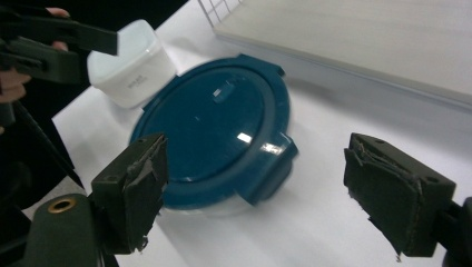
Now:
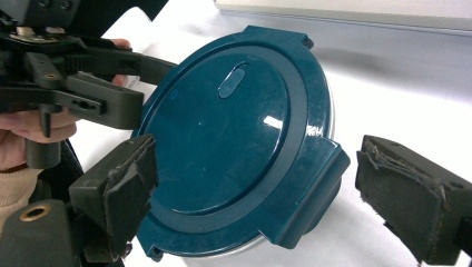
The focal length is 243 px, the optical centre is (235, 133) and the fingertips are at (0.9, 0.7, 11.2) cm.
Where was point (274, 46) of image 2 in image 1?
[258, 71]
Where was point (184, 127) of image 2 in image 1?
[184, 121]
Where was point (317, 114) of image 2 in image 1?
[281, 120]
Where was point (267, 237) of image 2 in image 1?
[238, 193]
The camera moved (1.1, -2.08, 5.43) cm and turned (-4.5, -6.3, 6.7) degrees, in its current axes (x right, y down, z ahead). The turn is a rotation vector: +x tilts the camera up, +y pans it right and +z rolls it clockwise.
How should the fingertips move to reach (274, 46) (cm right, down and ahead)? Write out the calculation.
Match in image 1: (258, 71)
Lens distortion: small
Without the rotation = (258, 71) rotated by (4.5, 6.3, -6.7) degrees = (277, 45)
Parallax in x = 277 - 274 = 3 px, too small to triangulate
Depth by eye ~ 14.4 cm
Right of the camera = (x - centre x) * depth / focal length = (274 - 235) * 14.4 / 243 = 2.3 cm
Down from the camera = (y - centre y) * depth / focal length = (46 - 133) * 14.4 / 243 = -5.2 cm
Offset = (right, down, depth) - fingertips = (2.3, -5.2, 14.4) - (0.9, 0.7, 11.2) = (1.4, -5.9, 3.2) cm
Between the fingers? no
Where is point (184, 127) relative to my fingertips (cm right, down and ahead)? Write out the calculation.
Match in image 1: (184, 121)
Lens distortion: small
Without the rotation = (184, 121) rotated by (4.5, 6.3, -6.7) degrees = (209, 107)
Parallax in x = 209 - 184 = 25 px
Pixels from centre = 209 - 235 = -26 px
Depth = (focal length * move right - pixels from centre * move ahead) / parallax = (243 * 1.1 - (-26) * 5.43) / 25 = (267.3 - (-141.18)) / 25 = 408.48 / 25 = 16.3 cm
Right of the camera = (x - centre x) * depth / focal length = (184 - 235) * 16.3 / 243 = -3.4 cm
Down from the camera = (y - centre y) * depth / focal length = (127 - 133) * 16.3 / 243 = -0.4 cm
Offset = (right, down, depth) - fingertips = (-3.4, -0.4, 16.3) - (0.9, 0.7, 11.2) = (-4.3, -1.1, 5.1) cm
Between the fingers? no
